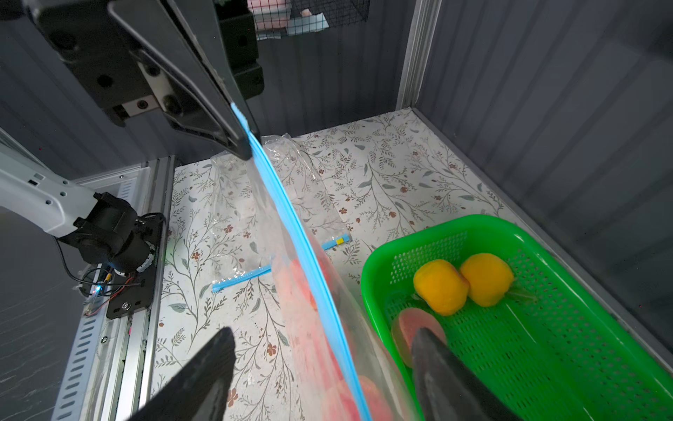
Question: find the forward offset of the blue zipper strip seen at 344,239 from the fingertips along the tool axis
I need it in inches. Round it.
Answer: Something like 13 in.

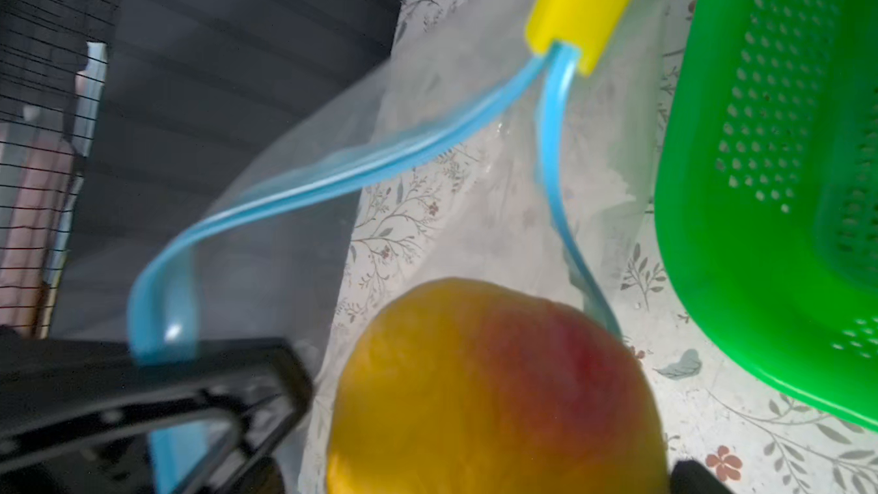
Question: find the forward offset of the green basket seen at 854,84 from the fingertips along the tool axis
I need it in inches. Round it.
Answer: Something like 6 in.

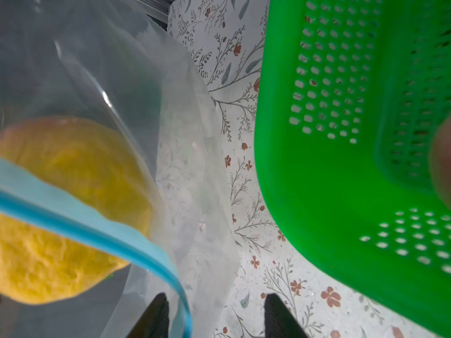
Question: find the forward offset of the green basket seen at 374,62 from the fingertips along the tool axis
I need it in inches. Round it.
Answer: Something like 5 in.

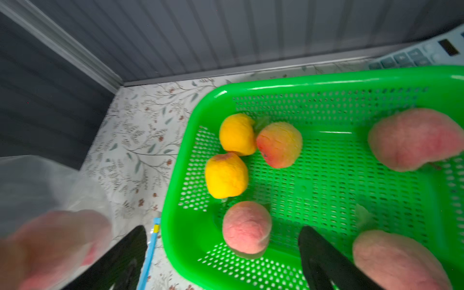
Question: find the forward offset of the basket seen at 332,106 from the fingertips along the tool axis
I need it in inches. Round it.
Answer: Something like 7 in.

